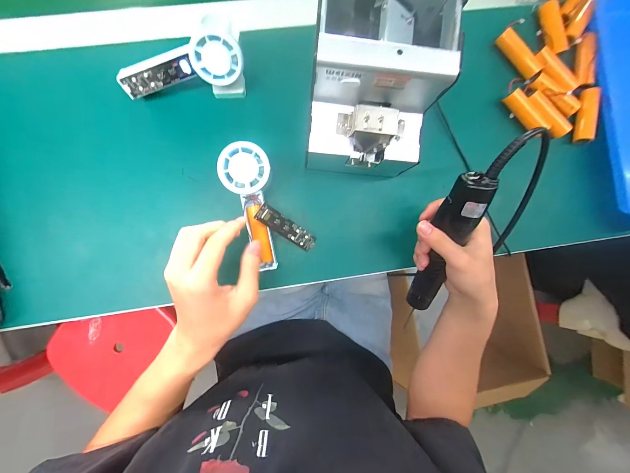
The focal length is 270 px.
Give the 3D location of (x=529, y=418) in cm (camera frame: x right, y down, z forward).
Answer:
(92.7, 78.8, 115.9)

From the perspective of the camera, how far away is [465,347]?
34.5cm

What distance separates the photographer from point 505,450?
1.213 meters

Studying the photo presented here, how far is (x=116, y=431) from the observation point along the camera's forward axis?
30.1 centimetres

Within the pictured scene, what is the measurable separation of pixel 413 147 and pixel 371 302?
368 mm

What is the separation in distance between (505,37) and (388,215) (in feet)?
0.920

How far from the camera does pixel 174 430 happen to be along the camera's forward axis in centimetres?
26.3

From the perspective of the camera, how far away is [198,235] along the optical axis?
0.864 ft

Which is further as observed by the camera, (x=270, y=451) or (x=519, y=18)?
(x=519, y=18)

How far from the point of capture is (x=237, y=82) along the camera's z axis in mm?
347

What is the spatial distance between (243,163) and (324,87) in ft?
0.388

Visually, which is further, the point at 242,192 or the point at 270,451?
the point at 242,192

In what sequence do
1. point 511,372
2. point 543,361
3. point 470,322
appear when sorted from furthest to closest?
point 511,372
point 543,361
point 470,322

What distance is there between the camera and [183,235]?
0.883 feet

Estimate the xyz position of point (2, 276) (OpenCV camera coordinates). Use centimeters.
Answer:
(-39.7, 5.1, 34.1)

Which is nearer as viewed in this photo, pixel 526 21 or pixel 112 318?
pixel 526 21

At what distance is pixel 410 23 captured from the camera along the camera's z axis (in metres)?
0.252

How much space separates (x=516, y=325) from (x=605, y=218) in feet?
1.852

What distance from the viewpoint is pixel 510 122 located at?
1.224 feet

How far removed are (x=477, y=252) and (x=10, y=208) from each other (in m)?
0.580

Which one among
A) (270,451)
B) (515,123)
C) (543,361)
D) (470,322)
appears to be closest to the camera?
(270,451)

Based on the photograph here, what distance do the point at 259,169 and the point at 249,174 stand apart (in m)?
0.013

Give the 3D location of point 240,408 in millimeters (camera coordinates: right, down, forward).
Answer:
(-79, 181, 283)
